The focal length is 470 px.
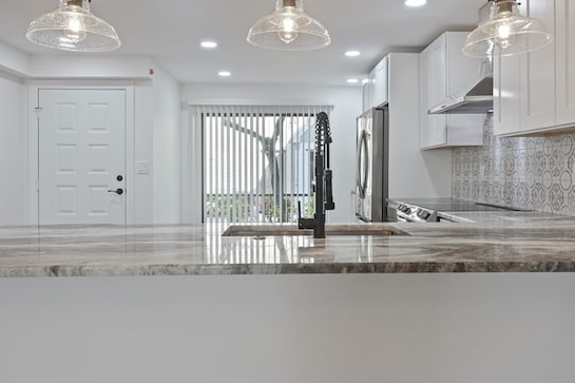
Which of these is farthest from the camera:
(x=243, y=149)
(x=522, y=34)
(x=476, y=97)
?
(x=243, y=149)

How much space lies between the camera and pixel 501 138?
3476 mm

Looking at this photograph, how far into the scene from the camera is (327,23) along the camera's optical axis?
3649 mm

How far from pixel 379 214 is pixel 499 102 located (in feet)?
6.36

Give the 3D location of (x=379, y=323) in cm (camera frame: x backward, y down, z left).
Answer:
(-152, 43, -30)

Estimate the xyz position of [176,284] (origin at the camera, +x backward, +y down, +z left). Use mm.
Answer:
(-1509, 296, 353)

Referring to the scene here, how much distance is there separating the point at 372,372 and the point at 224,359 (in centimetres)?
48

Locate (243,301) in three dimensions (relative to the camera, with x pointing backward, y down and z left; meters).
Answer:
(-1.52, 0.35, 0.14)

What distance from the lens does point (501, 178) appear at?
3.47 meters

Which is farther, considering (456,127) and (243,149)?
(243,149)

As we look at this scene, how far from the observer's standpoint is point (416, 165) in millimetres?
4419

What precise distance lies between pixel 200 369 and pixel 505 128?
2113 mm

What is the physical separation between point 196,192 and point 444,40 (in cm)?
390

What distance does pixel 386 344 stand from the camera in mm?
1527

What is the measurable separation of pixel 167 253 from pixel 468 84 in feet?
10.2

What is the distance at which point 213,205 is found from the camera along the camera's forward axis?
21.1 ft

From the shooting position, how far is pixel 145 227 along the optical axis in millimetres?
1932

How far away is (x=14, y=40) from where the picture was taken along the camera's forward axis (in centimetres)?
429

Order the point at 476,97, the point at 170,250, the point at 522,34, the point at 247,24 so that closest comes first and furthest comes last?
the point at 170,250, the point at 522,34, the point at 476,97, the point at 247,24

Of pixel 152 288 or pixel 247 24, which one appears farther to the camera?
pixel 247 24

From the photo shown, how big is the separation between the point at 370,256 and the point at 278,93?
529cm

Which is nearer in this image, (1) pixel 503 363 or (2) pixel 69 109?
(1) pixel 503 363

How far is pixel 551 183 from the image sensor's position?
109 inches
